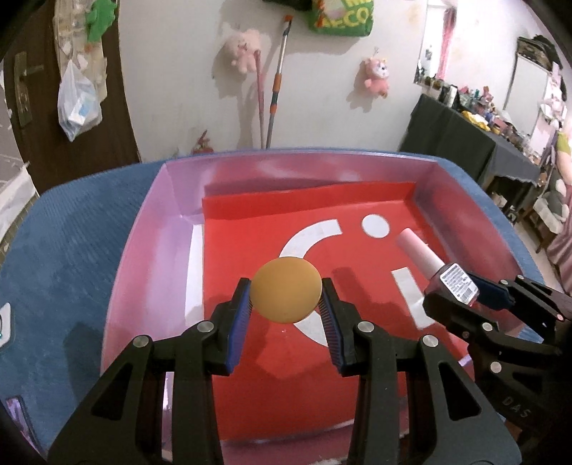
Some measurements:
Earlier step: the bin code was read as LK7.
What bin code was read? The bin code was LK7.
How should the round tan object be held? Gently, by its edges
Which one is closer up, the pink box seen at 150,229 or the tan round disc seen at 285,290? the tan round disc
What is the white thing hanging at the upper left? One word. Bag
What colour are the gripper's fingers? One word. Black
Need the closer of the spot at 226,395 and the spot at 114,147 to the camera. the spot at 226,395
